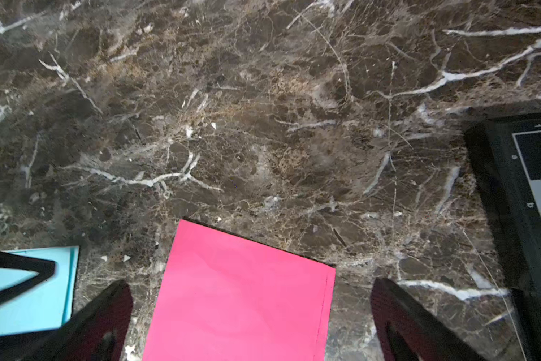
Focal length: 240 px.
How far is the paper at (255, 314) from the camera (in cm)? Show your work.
True size ~ 16.0 cm
Opposite edges: (160, 289), (326, 334)
Apparent size = sqrt((326 - 160)**2 + (334 - 289)**2) = 172 px
Depth = focal length * true size / apparent size = 240 * 16.0 / 172 = 22.3 cm
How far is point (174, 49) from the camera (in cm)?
31.9
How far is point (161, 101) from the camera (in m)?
0.303
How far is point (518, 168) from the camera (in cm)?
17.8
